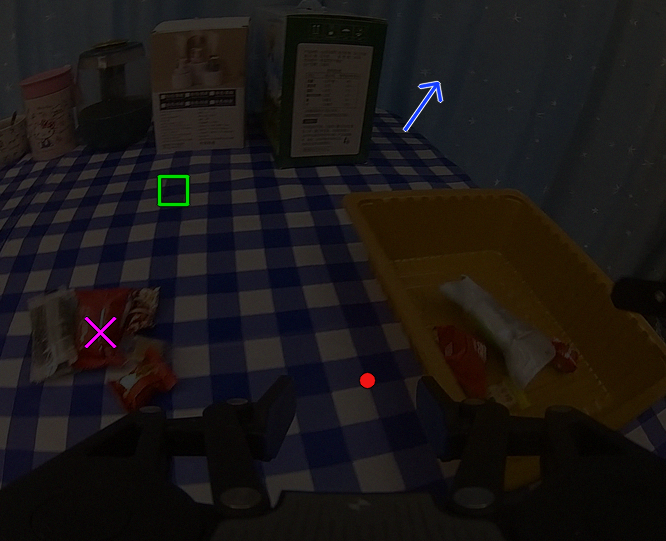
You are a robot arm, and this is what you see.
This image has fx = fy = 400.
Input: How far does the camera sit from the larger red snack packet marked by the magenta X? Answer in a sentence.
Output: The larger red snack packet marked by the magenta X sits about 258 millimetres away.
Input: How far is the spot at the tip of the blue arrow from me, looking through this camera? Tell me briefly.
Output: 770 millimetres.
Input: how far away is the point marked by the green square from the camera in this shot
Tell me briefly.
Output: 452 millimetres, roughly.
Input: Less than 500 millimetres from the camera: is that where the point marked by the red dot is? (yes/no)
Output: Yes.
